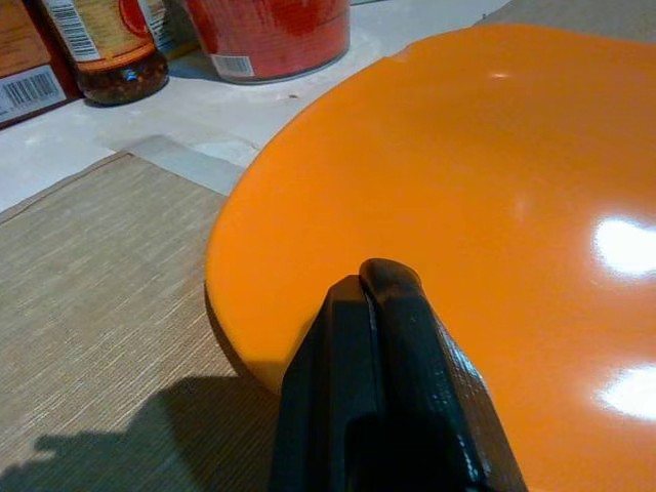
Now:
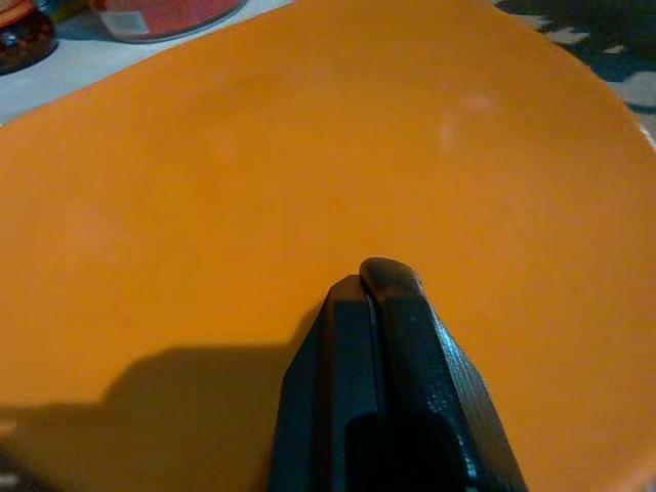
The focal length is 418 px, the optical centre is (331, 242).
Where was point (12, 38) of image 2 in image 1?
[133, 74]
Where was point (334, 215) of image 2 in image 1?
[454, 288]
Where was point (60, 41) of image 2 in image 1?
[171, 78]
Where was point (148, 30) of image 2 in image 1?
[253, 73]
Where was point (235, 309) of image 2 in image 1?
hidden
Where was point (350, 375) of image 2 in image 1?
on the gripper
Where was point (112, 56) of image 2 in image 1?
[216, 95]
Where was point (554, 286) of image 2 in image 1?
out of view
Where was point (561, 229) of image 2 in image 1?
out of view
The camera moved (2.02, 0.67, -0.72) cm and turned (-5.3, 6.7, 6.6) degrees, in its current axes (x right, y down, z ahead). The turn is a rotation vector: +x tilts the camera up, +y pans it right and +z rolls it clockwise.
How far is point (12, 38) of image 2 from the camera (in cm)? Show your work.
Same point in image 1: (133, 74)
Lens distortion: small
Corrected for the turn = (133, 74) rotated by (5.3, -6.7, -6.6) degrees = (36, 43)
Parallax in x = 36 - 12 = 24 px
Pixels from centre = 36 - 331 = -295 px
Depth = (focal length * move right - pixels from centre * move ahead) / parallax = (418 * 2.02 - (-295) * (-0.72)) / 24 = (844.36 - 212.4) / 24 = 631.96 / 24 = 26.3 cm
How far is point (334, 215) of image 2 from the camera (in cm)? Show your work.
Same point in image 1: (454, 288)
Lens distortion: small
Corrected for the turn = (454, 288) rotated by (5.3, -6.7, -6.6) degrees = (404, 237)
Parallax in x = 404 - 334 = 70 px
Pixels from centre = 404 - 331 = 73 px
Depth = (focal length * move right - pixels from centre * move ahead) / parallax = (418 * 2.02 - 73 * (-0.72)) / 70 = (844.36 - (-52.56)) / 70 = 896.92 / 70 = 12.8 cm
